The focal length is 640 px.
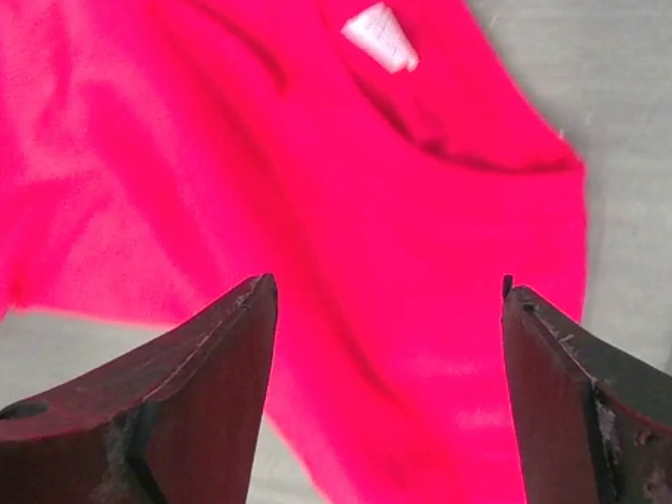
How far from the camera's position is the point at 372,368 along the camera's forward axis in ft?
0.957

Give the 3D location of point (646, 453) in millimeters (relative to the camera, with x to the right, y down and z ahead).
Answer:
(31, 20, 62)

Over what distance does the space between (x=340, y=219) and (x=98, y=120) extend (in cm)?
11.4

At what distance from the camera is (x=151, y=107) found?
281 mm

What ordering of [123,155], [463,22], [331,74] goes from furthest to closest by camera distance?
[123,155], [331,74], [463,22]

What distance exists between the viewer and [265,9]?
271mm

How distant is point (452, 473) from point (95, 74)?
9.26 inches

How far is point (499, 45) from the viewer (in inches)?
9.65

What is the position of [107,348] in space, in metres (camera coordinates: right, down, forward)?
(-0.121, 0.051, 0.356)

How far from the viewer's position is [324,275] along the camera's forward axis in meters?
0.292

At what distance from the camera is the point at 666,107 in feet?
0.750

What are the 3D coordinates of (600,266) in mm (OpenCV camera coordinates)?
(108, 6, 252)

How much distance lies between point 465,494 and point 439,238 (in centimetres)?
11.7

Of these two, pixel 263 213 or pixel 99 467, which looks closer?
pixel 99 467

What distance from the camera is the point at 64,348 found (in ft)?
1.205

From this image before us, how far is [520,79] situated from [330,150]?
85mm

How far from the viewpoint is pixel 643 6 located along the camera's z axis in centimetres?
22.3

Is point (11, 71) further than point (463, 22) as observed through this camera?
Yes

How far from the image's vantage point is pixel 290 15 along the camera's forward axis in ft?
0.879

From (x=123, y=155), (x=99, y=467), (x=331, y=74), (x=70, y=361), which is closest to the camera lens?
(x=99, y=467)

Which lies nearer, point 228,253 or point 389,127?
point 389,127

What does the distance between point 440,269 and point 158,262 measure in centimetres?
13.7

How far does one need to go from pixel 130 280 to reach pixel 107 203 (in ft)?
0.134
